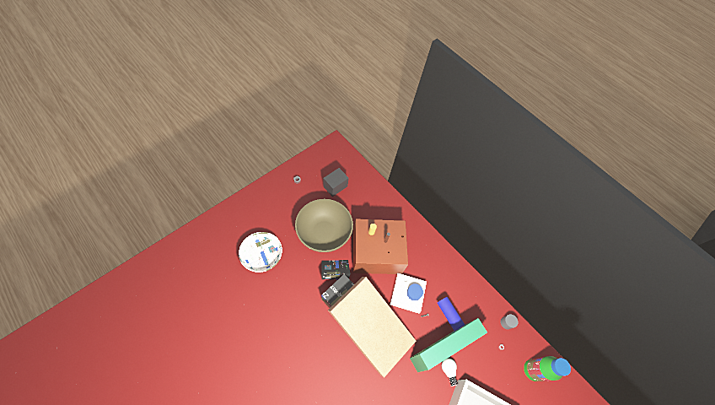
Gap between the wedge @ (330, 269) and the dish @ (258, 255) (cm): 9
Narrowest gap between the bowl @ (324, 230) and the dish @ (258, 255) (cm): 4
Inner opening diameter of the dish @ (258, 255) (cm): 9
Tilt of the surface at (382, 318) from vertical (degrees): 65
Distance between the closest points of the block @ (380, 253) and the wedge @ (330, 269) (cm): 1
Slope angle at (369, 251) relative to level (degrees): 0
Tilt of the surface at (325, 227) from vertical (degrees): 90
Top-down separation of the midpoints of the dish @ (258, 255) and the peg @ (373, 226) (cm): 25
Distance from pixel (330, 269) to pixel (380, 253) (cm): 12
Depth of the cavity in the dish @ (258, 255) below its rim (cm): 2
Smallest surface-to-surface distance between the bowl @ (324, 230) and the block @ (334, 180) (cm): 3
